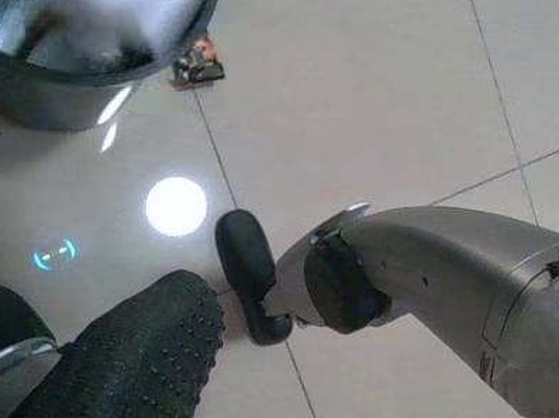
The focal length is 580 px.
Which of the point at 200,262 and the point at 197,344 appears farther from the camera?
the point at 200,262

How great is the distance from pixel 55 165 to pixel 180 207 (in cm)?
14.5

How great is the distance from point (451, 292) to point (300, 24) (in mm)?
593

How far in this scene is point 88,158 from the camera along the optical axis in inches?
27.23

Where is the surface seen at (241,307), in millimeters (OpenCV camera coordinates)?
(-48, 128, 741)

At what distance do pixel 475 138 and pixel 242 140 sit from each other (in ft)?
1.311

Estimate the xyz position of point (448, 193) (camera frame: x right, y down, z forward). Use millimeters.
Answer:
(266, -24, 884)

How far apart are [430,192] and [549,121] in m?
0.310

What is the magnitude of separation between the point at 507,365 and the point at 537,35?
900 millimetres

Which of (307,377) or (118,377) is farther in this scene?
(307,377)

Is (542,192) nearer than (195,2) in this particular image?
No

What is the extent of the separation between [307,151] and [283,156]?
0.122 ft

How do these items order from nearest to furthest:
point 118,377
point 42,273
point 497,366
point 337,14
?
point 118,377
point 497,366
point 42,273
point 337,14

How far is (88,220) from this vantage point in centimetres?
68.6

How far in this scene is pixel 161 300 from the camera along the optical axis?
0.090m

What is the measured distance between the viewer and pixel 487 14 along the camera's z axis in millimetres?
956

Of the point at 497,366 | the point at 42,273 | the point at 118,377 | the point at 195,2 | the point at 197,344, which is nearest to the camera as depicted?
the point at 118,377

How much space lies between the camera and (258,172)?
2.514 feet

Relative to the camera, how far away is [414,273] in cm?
34.0

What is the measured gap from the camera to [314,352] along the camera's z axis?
2.522 ft

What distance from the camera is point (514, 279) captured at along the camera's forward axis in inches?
10.41

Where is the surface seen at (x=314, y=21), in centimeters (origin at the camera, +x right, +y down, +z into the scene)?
(5.1, -26.2, 82.1)

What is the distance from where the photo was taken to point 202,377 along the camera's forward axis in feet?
0.316
